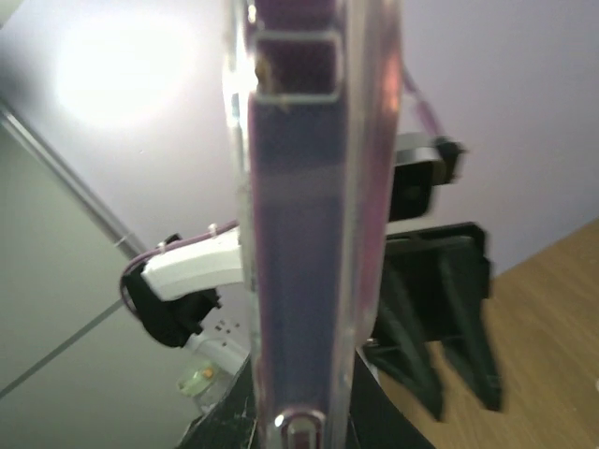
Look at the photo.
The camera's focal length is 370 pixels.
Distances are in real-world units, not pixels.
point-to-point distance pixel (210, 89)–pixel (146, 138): 6.5 inches
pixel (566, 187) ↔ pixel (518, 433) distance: 18.8 inches
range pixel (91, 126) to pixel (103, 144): 1.6 inches
